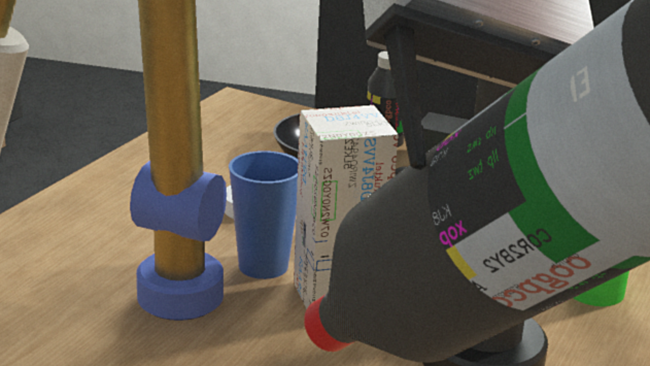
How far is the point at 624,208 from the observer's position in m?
0.392

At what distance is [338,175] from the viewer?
3.192 ft

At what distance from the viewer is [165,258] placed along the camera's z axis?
3.319 feet

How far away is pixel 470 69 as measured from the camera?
1.732ft

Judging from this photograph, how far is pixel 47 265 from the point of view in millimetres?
1100

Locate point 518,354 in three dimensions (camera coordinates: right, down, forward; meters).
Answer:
(0.166, 0.146, 0.939)

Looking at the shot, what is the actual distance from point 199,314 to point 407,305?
0.562 metres

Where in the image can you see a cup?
(264, 211)

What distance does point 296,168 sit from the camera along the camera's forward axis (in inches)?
42.70

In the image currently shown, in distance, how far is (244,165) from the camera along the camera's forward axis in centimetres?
109.4

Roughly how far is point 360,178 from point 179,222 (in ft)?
0.544

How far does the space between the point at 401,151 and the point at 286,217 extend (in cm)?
35.6

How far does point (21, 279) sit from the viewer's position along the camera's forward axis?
1073mm

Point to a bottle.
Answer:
(573,169)

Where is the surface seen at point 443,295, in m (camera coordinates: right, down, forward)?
(0.051, 0.048, 0.470)
